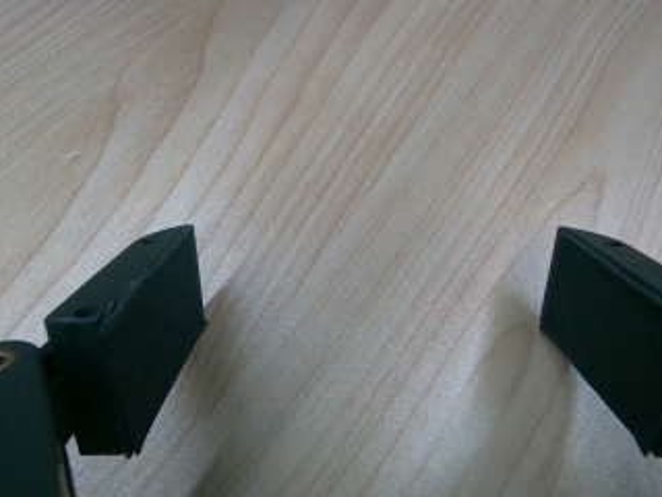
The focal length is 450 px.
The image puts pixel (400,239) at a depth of 11 centimetres.
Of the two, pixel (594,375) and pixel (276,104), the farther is pixel (276,104).
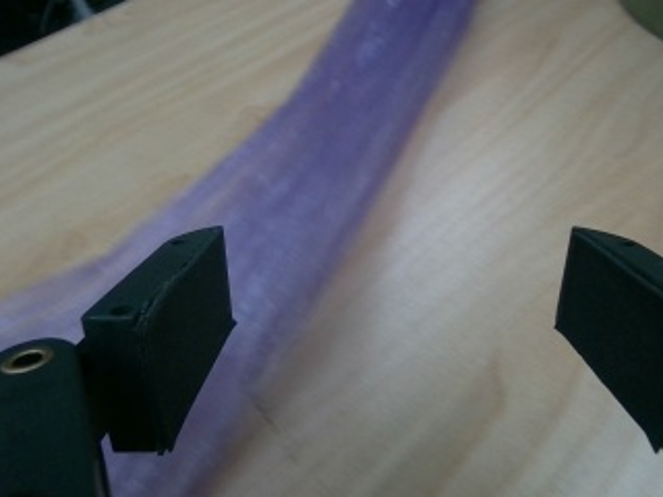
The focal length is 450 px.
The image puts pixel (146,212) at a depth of 21 centimetres.
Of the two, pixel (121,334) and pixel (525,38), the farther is pixel (525,38).
